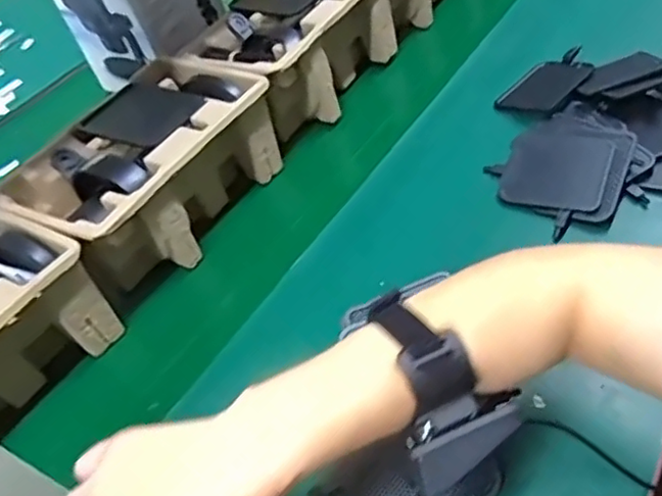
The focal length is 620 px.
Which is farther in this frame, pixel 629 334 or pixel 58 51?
pixel 58 51

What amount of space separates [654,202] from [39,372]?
545mm

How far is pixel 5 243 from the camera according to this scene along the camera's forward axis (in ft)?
1.803

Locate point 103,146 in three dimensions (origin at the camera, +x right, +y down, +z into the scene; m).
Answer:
(-0.196, -0.092, 0.618)

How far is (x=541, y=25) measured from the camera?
92.8cm

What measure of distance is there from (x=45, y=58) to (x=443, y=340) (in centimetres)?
84.1

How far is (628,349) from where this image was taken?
0.302 m

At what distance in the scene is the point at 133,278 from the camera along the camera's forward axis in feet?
2.030

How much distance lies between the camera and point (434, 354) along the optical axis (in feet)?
1.036

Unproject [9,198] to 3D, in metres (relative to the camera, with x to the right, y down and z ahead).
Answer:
(-0.259, -0.041, 0.588)

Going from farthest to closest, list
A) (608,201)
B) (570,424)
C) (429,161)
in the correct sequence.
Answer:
1. (429,161)
2. (608,201)
3. (570,424)

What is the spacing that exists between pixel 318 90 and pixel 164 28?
0.222 meters

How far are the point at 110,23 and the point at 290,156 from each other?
263mm

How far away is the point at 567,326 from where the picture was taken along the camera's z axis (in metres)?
0.312

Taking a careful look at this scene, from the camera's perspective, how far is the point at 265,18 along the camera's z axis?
729 mm

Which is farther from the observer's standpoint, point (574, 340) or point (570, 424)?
point (570, 424)

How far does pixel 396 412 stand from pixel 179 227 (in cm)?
34.6

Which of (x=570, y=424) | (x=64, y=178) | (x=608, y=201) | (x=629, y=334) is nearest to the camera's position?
(x=629, y=334)

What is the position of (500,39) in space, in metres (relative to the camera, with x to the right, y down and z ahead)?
(0.261, -0.319, 0.917)

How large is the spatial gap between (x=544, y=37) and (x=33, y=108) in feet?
2.365

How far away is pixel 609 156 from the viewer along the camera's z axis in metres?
0.543

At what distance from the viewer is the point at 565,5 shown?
926 millimetres
